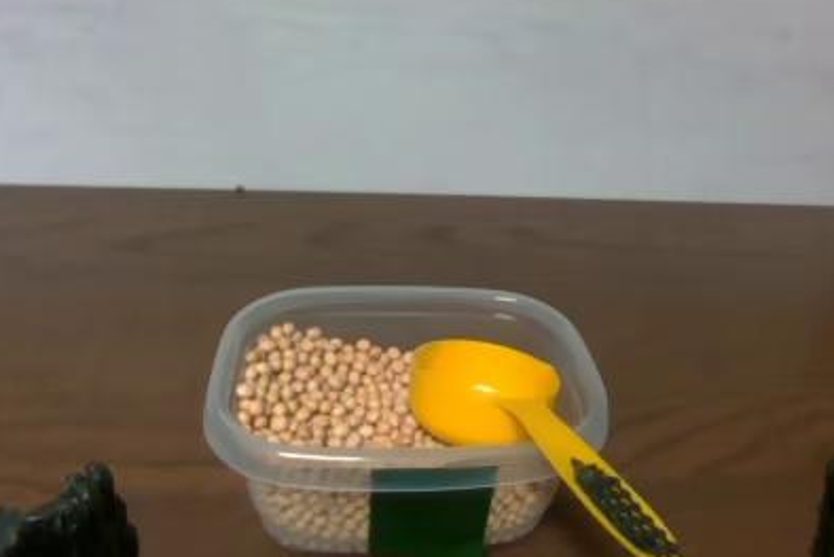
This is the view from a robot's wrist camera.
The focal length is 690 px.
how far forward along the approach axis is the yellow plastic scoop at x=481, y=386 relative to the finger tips I'd say 0.175 m.
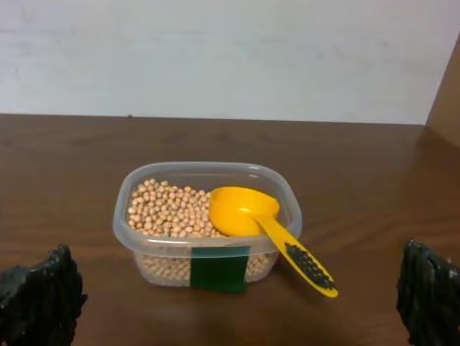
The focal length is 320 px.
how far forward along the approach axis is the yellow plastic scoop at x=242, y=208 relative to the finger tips I'd say 0.174 m.
